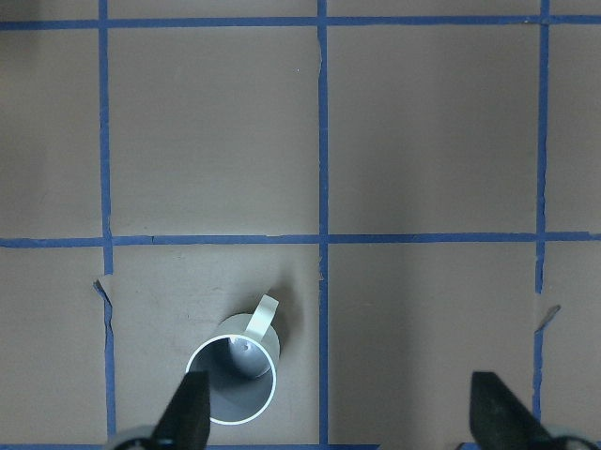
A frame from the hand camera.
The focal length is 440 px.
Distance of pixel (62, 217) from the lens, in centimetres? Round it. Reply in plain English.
Along the camera's viewing axis, pixel (62, 217) is 49 centimeters out.
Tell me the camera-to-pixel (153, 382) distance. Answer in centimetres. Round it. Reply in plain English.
The distance between the lens and pixel (153, 382) is 50 centimeters.
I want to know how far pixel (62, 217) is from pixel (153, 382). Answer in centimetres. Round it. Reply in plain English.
The distance from pixel (62, 217) to pixel (153, 382) is 21 centimeters.
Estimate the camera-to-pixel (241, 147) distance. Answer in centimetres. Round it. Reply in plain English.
The range from the camera to pixel (241, 147) is 48 centimeters.
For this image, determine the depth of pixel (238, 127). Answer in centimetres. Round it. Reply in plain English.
The camera is separated from pixel (238, 127) by 48 centimeters.
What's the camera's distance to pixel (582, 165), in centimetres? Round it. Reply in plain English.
The estimated depth of pixel (582, 165) from the camera is 48 centimeters.
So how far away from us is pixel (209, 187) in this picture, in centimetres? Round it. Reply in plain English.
Along the camera's viewing axis, pixel (209, 187) is 49 centimeters out.
